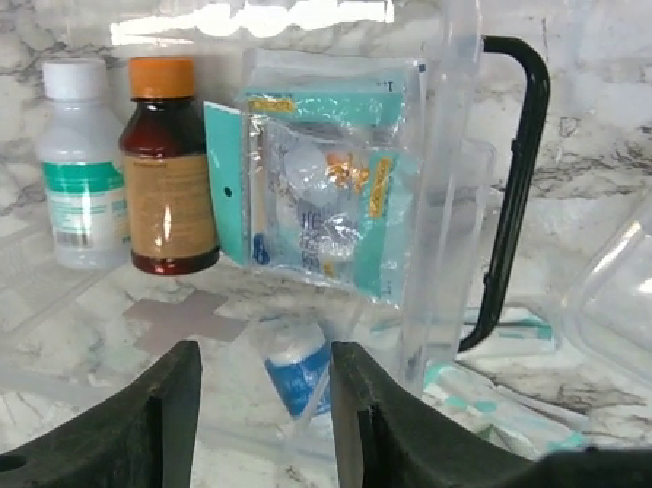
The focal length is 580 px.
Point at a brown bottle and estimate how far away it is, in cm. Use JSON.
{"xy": [174, 235], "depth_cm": 26.9}
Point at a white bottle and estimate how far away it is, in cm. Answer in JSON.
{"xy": [76, 150], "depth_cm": 26.6}
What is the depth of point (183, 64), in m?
0.246
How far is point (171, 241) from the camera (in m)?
0.270
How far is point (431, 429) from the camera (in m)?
0.088
